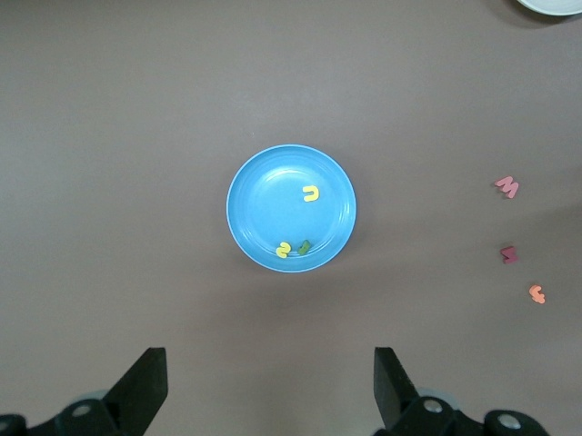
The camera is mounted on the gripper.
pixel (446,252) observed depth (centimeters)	57.1
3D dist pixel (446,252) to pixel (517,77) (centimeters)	28.8
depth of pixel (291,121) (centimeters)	54.2
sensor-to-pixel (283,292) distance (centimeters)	58.4
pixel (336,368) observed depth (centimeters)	60.3
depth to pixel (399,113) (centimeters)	53.9
